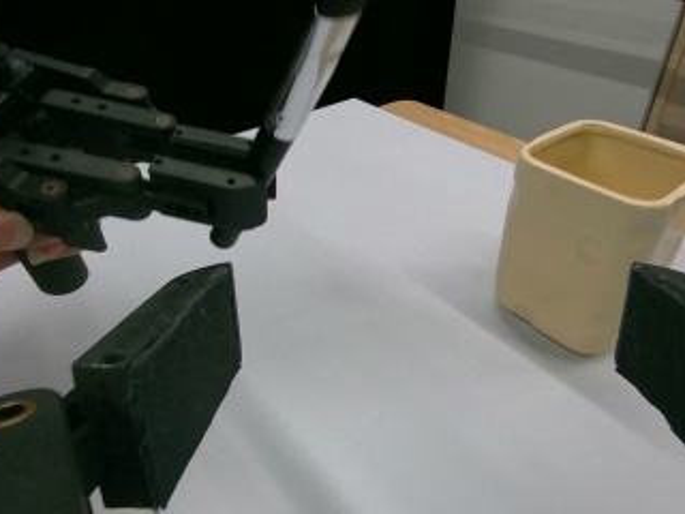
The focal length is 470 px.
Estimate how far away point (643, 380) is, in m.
0.089
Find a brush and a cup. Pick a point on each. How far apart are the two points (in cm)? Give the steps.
Brush: pixel (302, 86), depth ≈ 13.4 cm
Cup: pixel (598, 230), depth ≈ 22.4 cm
Difference across the image ≈ 13.1 cm
Depth difference = 22.4 − 13.4 = 9.0 cm
Straight-line distance = √(difference across the image² + depth difference²) = √(13.1² + 9.0²) = 15.9 cm
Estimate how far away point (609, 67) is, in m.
1.348
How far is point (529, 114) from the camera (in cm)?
161.3
